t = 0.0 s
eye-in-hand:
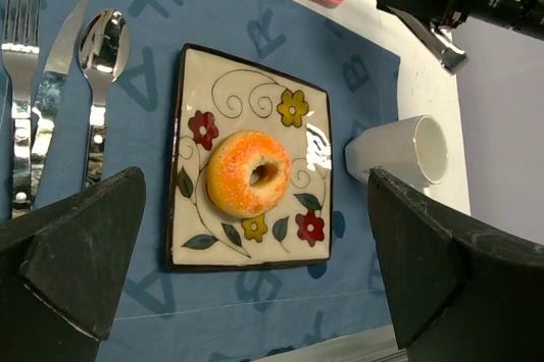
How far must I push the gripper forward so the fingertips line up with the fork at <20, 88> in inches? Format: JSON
{"result_in": 5.2}
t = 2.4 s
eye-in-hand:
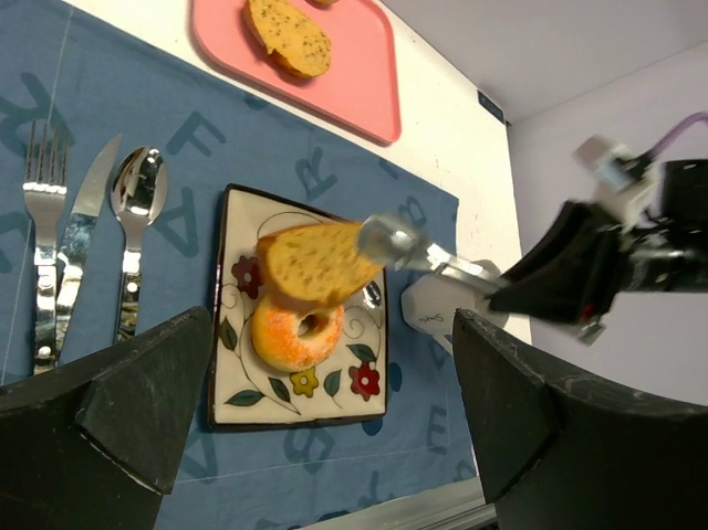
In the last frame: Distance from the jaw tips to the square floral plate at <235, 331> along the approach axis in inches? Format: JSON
{"result_in": 4.4}
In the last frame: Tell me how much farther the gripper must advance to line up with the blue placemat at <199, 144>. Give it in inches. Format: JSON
{"result_in": 10.1}
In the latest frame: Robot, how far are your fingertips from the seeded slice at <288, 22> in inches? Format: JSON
{"result_in": 17.1}
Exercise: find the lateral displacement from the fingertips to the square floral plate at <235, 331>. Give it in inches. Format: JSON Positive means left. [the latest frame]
{"left_in": 3.5}
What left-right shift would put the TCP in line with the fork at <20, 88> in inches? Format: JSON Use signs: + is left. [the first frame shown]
{"left_in": 7.2}
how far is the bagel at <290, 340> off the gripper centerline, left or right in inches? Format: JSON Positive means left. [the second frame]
{"left_in": 1.7}
